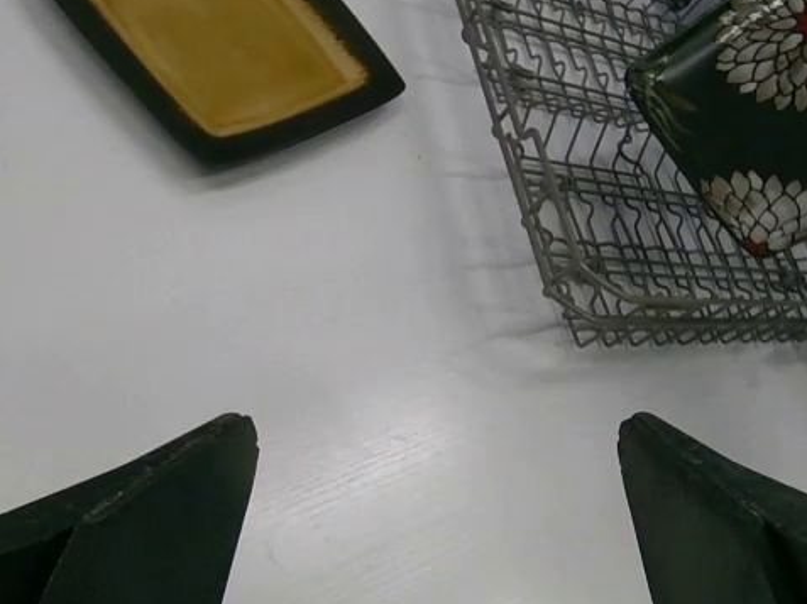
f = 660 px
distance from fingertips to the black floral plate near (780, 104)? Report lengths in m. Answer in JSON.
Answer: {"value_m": 0.417}
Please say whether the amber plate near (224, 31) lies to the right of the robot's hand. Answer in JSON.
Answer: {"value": false}
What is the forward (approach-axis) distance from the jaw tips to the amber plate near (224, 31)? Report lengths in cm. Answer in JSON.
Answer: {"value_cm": 39.4}
